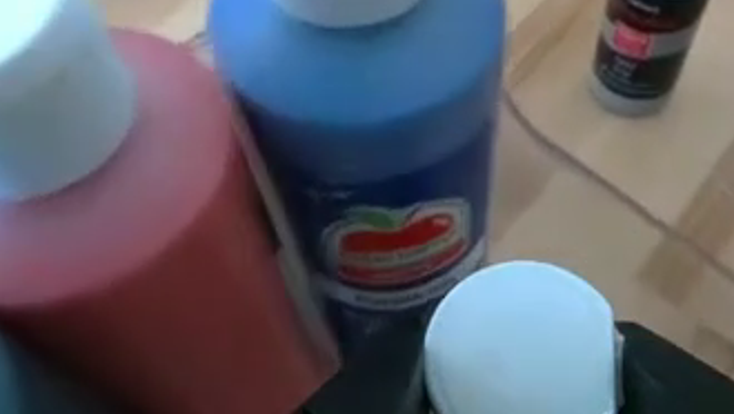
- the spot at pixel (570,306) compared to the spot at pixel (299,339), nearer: spot at pixel (570,306)
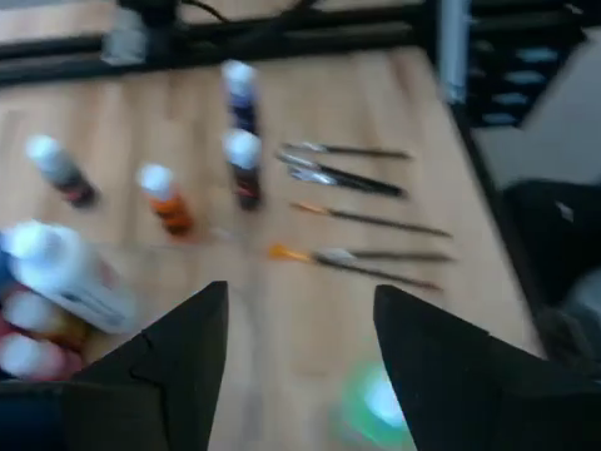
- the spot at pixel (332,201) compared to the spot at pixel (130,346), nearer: spot at pixel (130,346)
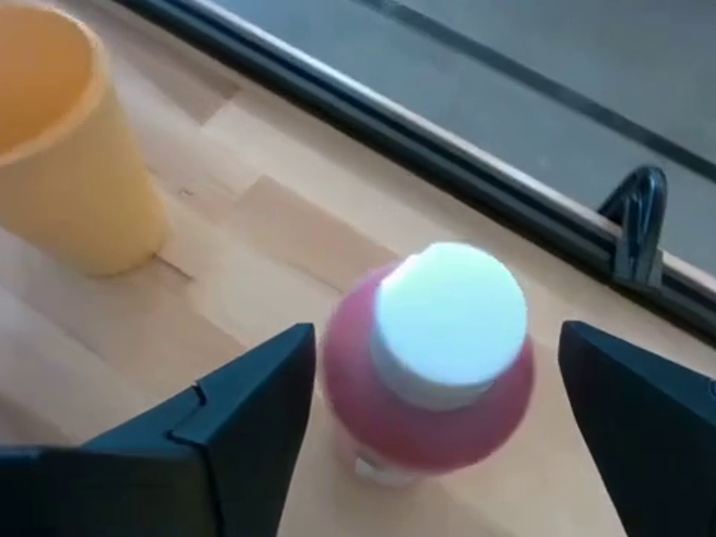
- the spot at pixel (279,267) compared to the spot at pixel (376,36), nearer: spot at pixel (279,267)
